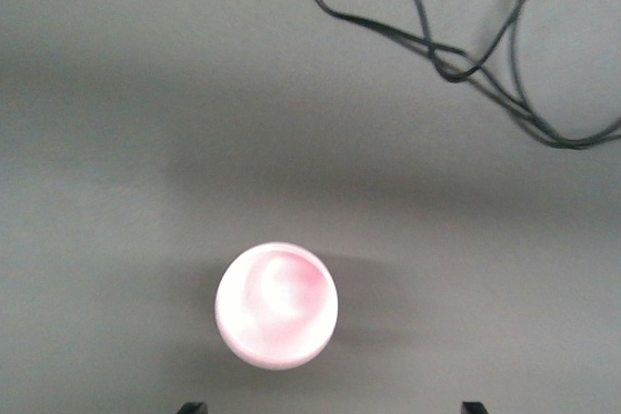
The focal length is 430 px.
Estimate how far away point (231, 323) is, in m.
0.28
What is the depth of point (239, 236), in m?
0.35
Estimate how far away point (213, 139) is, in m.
0.34
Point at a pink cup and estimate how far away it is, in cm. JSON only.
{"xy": [276, 300], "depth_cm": 33.8}
